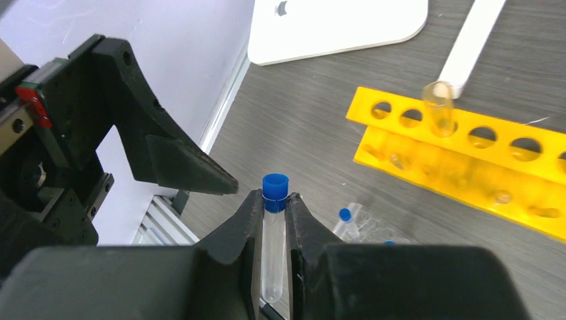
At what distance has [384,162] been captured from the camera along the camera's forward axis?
0.37 metres

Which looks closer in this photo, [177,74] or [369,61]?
[369,61]

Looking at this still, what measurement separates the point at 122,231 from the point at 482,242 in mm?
635

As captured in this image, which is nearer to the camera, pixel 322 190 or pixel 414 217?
pixel 414 217

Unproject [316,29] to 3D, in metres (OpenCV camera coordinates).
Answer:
(0.060, -0.220, 0.469)

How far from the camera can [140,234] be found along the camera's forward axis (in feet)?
2.08

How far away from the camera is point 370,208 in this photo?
384mm

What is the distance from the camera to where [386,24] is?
40.5 cm

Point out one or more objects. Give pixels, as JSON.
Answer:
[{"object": "clear blue-capped tube", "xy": [275, 186]}, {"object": "yellow rack", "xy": [467, 161]}]

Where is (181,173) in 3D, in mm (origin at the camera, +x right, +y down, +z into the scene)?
(-68, 7, 201)

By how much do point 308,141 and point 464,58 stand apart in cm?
22.6

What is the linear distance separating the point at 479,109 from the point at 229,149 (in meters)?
0.39

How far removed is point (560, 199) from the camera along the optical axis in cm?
27.6

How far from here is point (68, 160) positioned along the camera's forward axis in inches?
5.70

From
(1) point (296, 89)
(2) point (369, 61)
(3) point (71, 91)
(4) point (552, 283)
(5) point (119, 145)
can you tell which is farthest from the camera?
(5) point (119, 145)

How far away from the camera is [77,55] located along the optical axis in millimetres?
139

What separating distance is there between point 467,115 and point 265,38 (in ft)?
1.22

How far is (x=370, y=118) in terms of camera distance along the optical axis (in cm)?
31.1
